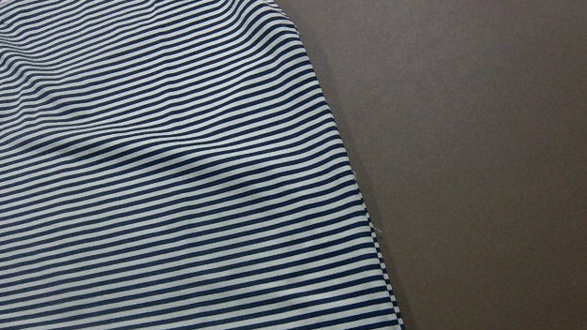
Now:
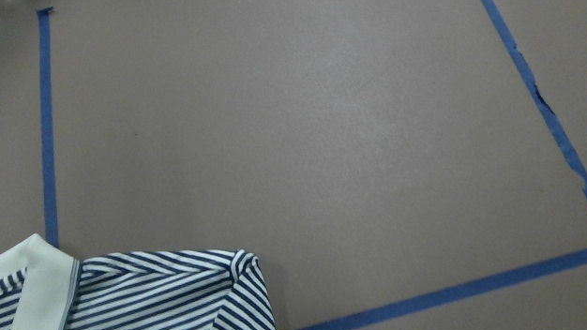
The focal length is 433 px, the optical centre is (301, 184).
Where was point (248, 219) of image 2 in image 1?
out of view
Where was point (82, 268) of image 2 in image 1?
out of view
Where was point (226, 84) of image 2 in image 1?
out of view
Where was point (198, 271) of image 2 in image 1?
out of view
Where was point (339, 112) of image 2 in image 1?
out of view
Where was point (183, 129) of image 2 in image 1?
out of view
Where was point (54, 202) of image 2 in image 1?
out of view
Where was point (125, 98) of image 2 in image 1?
out of view
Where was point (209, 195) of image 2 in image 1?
out of view
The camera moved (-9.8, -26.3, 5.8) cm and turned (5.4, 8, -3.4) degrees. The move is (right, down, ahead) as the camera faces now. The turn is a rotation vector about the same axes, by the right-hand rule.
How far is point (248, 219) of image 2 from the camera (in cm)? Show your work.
Match in image 1: out of view, so can't triangulate
Depth ≈ 32.8 cm
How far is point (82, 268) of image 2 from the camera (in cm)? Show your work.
Match in image 1: out of view, so can't triangulate
Depth ≈ 31.8 cm
